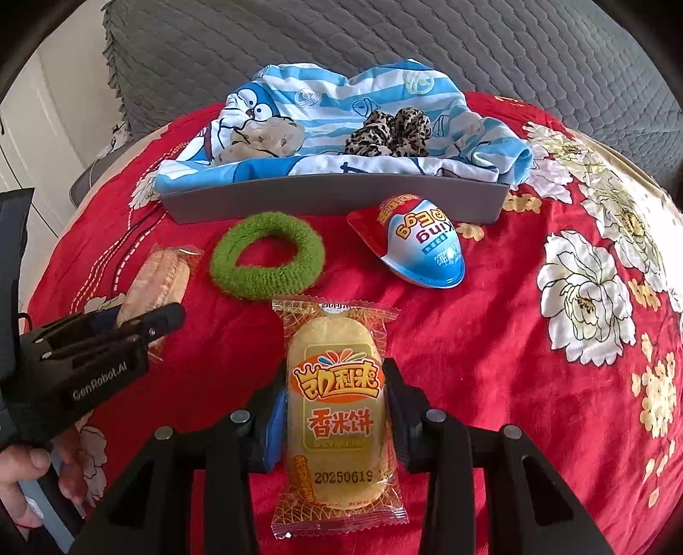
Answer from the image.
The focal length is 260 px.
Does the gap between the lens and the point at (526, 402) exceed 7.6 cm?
Yes.
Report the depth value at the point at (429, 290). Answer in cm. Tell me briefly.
The camera is separated from the point at (429, 290) by 14.6 cm.
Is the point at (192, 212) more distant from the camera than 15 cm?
Yes.
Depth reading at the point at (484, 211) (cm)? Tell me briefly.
In this image, the depth of the point at (484, 211) is roughly 16.3 cm.
